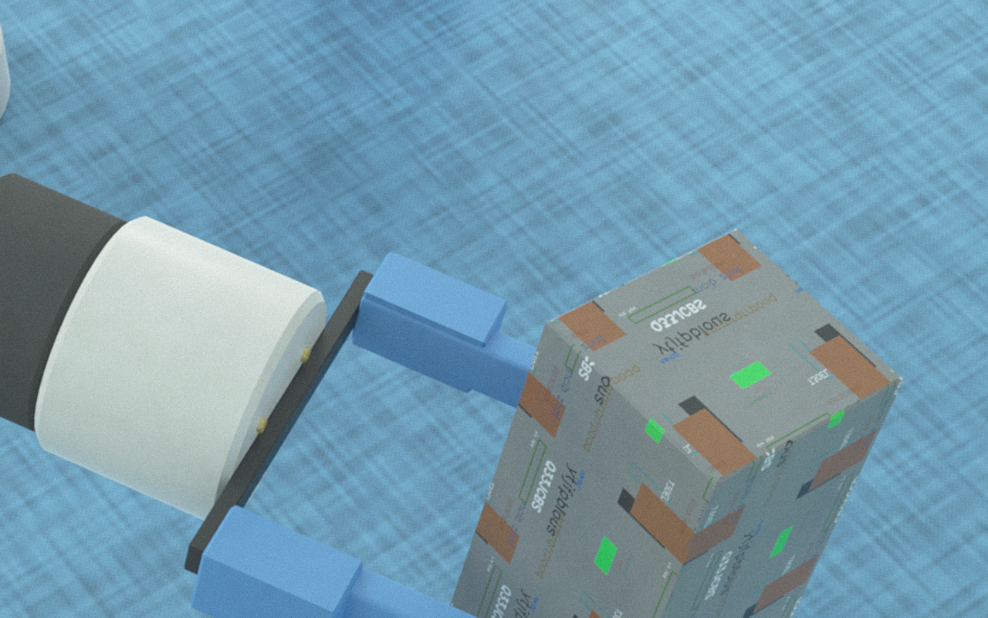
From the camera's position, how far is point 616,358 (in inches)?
31.32

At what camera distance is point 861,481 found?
111.2cm

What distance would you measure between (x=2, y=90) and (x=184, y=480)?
0.404 meters

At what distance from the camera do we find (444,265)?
1179 mm

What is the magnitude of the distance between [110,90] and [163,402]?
1.356 ft

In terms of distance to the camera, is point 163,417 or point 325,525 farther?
point 325,525

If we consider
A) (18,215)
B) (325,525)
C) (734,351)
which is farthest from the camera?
(325,525)

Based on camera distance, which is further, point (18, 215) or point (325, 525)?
point (325, 525)

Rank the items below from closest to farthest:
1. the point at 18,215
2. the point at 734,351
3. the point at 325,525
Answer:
1. the point at 734,351
2. the point at 18,215
3. the point at 325,525

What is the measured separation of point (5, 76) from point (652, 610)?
51.4cm

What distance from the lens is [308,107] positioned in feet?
4.050

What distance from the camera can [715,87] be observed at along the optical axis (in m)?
1.243

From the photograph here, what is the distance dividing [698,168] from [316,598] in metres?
0.437

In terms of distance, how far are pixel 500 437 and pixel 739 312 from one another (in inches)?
12.43

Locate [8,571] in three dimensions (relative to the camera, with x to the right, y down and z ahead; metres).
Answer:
(-0.180, 0.097, 1.084)

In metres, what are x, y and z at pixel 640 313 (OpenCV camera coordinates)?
(0.041, 0.001, 0.810)

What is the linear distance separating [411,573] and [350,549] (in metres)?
0.025

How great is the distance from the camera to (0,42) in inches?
47.78

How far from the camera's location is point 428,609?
2.729 feet

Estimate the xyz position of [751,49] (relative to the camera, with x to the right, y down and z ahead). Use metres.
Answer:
(0.111, -0.112, 1.258)

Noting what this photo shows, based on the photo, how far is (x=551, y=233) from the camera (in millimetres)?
1191

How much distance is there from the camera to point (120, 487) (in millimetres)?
1108
